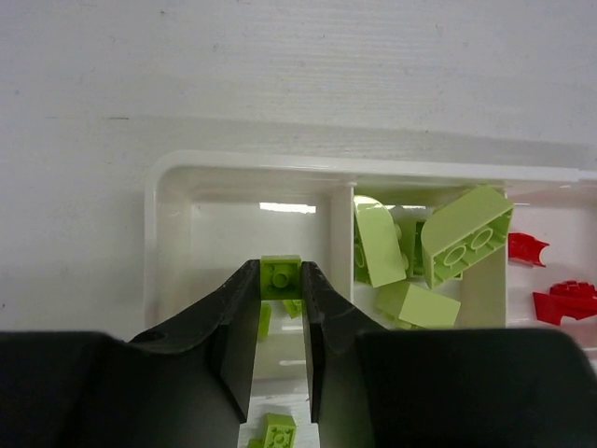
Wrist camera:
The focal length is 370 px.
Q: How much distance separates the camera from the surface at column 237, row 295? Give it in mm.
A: 105 millimetres
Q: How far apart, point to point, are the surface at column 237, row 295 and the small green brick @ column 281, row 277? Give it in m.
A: 0.043 metres
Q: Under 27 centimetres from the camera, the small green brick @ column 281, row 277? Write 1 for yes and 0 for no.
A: 1
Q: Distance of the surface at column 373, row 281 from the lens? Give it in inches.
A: 7.1 inches
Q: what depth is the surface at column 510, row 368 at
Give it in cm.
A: 3.2 centimetres
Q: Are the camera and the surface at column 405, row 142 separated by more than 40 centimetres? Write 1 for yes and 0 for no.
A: 0
